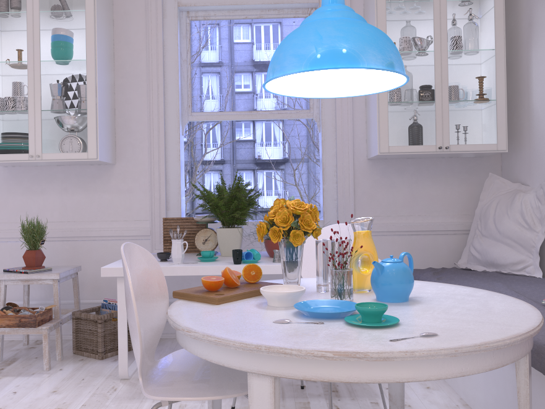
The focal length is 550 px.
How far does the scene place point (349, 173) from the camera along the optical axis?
3905 mm

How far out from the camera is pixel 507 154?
3.82 metres

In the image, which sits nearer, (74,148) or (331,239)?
(331,239)

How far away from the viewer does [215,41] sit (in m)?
4.04

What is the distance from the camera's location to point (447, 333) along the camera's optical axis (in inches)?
54.1

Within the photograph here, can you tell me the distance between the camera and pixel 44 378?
3006 millimetres

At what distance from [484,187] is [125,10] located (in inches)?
110

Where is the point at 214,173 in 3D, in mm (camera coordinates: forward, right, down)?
(7245, -764, -410)

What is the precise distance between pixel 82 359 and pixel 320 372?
8.25 feet

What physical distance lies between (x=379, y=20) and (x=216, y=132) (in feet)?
13.1

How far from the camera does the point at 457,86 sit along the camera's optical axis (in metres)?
3.52

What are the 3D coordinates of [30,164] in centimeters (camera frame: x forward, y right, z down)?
(379, -169, -28)

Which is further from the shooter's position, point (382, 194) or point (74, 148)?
point (382, 194)

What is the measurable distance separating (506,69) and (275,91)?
223cm

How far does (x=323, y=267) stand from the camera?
6.49ft

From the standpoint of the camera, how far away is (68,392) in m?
2.78

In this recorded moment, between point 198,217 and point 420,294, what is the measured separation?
6.04ft

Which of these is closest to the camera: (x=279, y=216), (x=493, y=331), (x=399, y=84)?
(x=493, y=331)

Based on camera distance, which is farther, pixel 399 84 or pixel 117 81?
pixel 117 81

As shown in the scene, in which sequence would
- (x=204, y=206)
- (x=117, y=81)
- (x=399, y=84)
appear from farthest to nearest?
(x=117, y=81) → (x=204, y=206) → (x=399, y=84)

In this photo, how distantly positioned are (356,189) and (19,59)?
7.95ft

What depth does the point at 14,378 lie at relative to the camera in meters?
3.00

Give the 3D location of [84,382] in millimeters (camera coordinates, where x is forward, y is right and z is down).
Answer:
(2929, -1009, 956)
